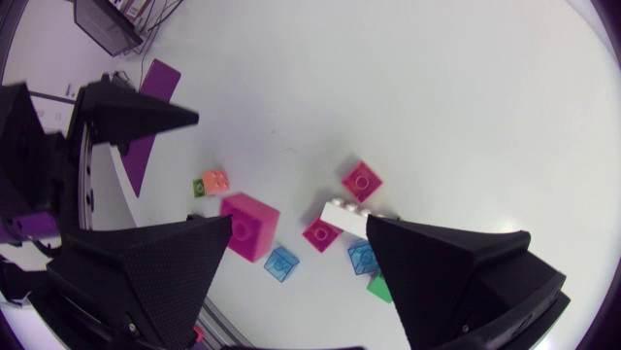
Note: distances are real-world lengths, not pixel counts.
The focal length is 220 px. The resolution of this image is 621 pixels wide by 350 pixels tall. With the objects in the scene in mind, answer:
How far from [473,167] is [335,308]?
229 millimetres

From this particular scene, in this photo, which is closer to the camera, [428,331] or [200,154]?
[428,331]

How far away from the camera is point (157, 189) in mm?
420

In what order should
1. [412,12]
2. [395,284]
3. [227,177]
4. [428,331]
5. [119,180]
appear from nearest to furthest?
1. [428,331]
2. [395,284]
3. [412,12]
4. [227,177]
5. [119,180]

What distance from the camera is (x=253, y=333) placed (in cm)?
28.0

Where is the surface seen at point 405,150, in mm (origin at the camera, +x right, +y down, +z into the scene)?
(108, -14, 216)

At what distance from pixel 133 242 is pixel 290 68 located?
0.288 metres

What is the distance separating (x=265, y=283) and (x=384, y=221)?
0.822 ft

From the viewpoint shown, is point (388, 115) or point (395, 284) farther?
point (388, 115)

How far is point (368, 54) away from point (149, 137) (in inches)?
20.27

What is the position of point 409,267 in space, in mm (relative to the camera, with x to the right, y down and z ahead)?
(40, 39, 69)

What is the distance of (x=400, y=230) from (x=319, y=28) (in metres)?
0.293

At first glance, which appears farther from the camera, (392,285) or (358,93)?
(358,93)

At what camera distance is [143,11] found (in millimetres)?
801

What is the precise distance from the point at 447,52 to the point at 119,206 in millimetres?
1207

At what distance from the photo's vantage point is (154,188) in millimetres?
427

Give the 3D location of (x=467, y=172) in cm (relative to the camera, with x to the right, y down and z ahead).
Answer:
(17.1, 0.9, 18.4)

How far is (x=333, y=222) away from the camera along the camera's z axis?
0.701 ft

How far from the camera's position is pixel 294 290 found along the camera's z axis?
0.842 feet

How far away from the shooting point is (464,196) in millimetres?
183

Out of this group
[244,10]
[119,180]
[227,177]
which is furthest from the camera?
[119,180]

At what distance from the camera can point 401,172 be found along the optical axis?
0.709ft

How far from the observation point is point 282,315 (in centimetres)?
26.1
